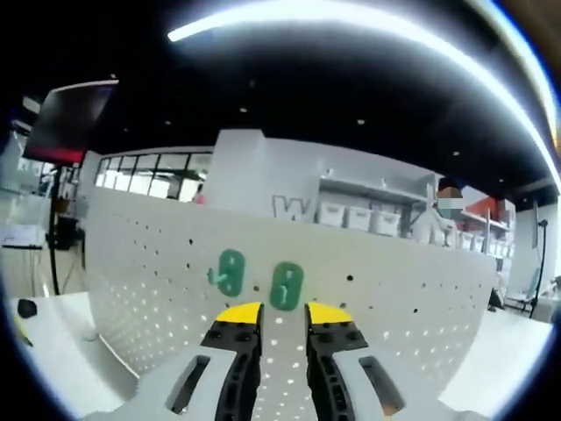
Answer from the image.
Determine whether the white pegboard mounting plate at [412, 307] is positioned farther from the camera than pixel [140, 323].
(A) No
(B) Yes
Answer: (A)
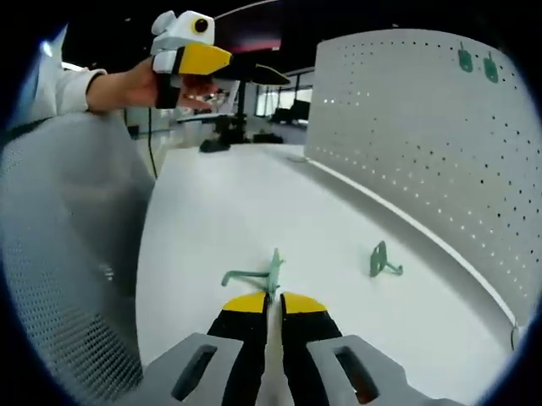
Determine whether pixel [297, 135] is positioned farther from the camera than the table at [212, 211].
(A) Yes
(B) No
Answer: (A)
